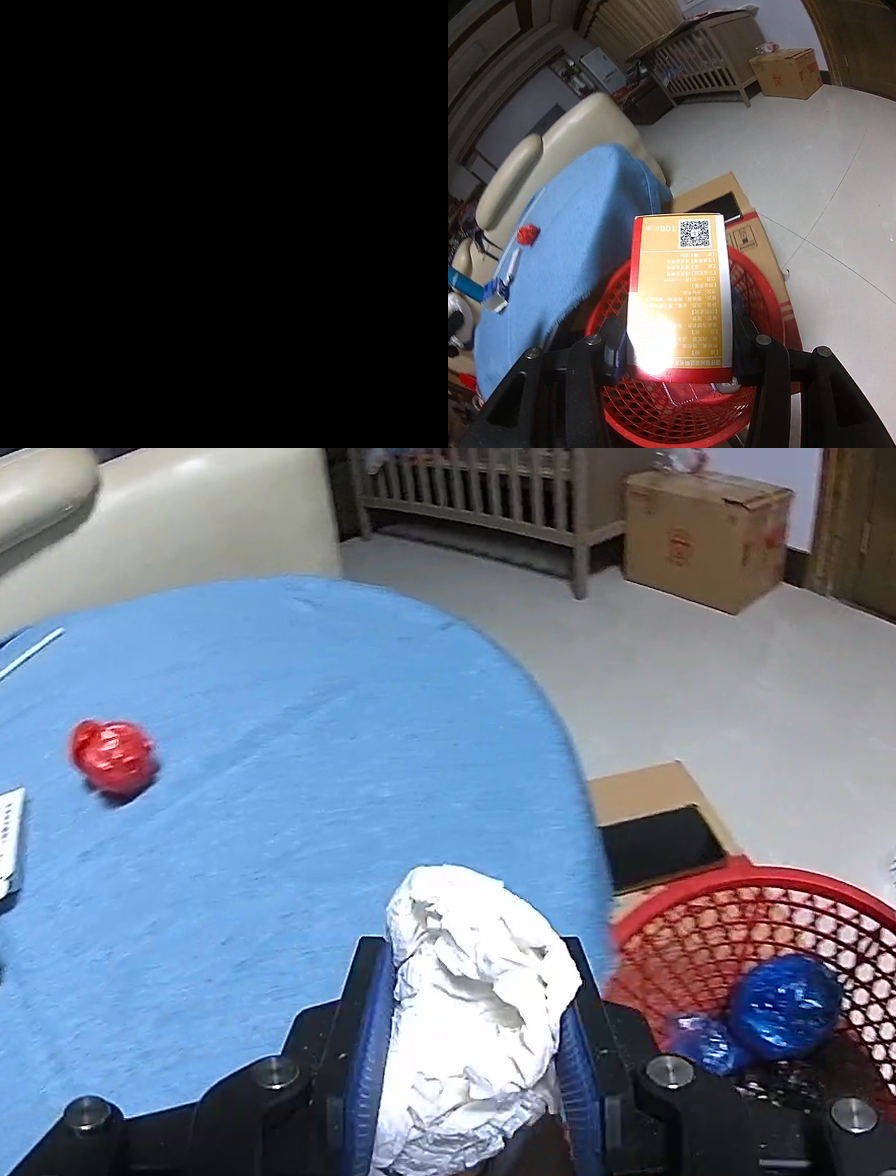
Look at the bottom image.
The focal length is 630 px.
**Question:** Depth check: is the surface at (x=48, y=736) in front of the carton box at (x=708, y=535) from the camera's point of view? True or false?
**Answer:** true

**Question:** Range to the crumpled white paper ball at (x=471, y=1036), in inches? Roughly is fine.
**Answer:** 4 inches

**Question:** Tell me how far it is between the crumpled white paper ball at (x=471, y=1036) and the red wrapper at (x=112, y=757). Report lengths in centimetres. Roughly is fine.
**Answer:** 35 centimetres

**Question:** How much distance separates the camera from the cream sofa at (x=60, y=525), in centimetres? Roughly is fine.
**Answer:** 65 centimetres

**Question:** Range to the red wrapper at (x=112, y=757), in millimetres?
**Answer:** 358 millimetres

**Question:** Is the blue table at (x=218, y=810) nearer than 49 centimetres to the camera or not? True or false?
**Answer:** true

